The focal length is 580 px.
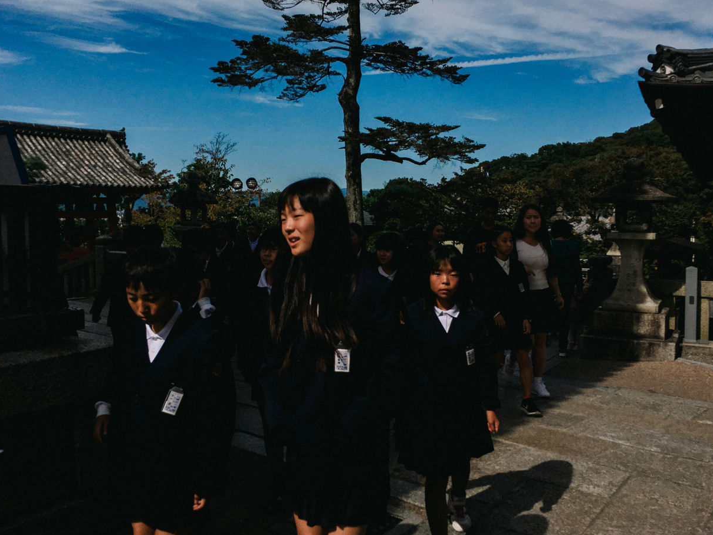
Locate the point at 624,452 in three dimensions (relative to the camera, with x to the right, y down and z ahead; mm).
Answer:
(1946, 1339, 4227)

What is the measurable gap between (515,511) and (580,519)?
1.15ft

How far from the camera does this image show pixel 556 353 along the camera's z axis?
25.8 ft

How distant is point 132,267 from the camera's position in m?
2.17

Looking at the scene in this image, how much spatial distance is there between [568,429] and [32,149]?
2497 centimetres

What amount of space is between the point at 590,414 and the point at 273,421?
395 centimetres

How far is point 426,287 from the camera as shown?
10.2 feet

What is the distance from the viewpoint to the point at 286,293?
2076 mm

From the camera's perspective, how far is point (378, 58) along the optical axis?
17.0 meters

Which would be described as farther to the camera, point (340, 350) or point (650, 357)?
point (650, 357)

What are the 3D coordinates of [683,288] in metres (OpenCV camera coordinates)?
(4.47, 0.28, 7.98)

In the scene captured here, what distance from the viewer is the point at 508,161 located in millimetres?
36128

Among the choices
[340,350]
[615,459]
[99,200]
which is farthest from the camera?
[99,200]

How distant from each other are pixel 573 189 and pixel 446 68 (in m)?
18.8

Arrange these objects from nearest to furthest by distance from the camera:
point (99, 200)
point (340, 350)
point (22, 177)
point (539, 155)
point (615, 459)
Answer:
1. point (340, 350)
2. point (22, 177)
3. point (615, 459)
4. point (99, 200)
5. point (539, 155)

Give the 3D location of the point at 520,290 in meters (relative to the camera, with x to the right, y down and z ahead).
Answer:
(1.39, 0.20, 4.95)

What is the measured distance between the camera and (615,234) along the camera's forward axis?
25.8 ft

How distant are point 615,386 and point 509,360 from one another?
1123 mm

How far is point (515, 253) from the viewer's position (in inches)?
205

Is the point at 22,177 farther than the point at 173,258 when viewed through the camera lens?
Yes

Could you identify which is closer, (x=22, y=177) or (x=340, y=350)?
(x=340, y=350)

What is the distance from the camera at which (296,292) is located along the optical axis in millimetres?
2031

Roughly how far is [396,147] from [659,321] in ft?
32.0
